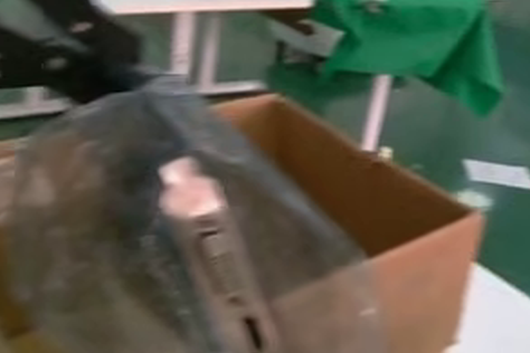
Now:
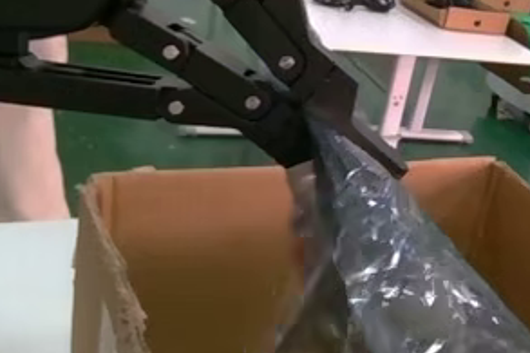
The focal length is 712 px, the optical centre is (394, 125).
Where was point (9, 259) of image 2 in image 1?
out of view
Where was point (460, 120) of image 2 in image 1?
[250, 70]
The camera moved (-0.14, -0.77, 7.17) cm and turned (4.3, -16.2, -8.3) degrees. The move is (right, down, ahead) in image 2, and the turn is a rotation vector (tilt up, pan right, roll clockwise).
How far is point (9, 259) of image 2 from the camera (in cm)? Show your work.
Same point in image 1: out of view, so can't triangulate
Estimated depth: about 60.1 cm
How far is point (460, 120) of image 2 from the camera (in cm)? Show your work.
Same point in image 1: (250, 70)
Lens distortion: small
Without the rotation = (250, 70) rotated by (-4.3, 16.2, 8.3) degrees = (458, 119)
Parallax in x = 458 - 460 = -2 px, too small to triangulate
Estimated depth: about 321.2 cm
